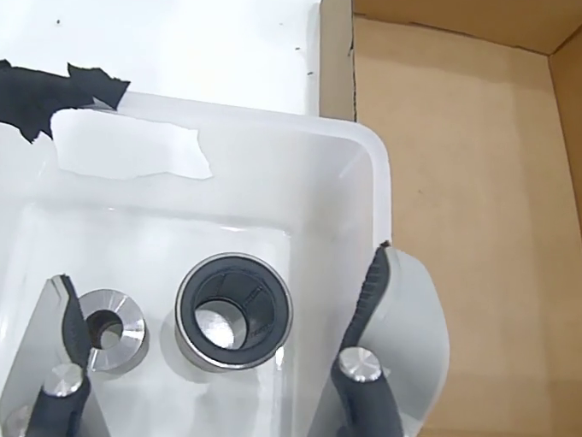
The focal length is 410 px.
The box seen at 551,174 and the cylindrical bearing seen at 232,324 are 0.274 m apart.
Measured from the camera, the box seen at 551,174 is 0.300 m away.
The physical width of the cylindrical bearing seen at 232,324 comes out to 0.051 m.
